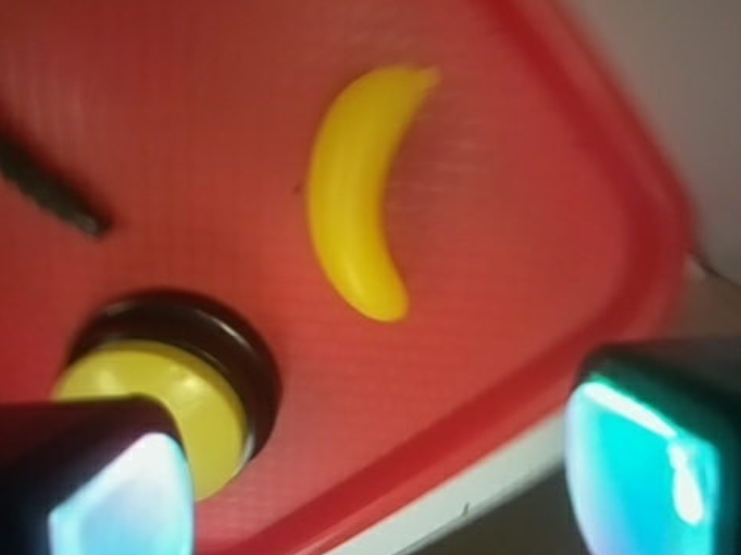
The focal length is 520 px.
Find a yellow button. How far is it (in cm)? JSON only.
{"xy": [159, 372], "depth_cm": 16.7}
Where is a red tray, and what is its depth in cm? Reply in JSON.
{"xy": [173, 69], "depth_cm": 17.1}
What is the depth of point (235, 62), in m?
0.17
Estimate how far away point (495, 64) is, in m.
0.17
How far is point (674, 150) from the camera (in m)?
0.17
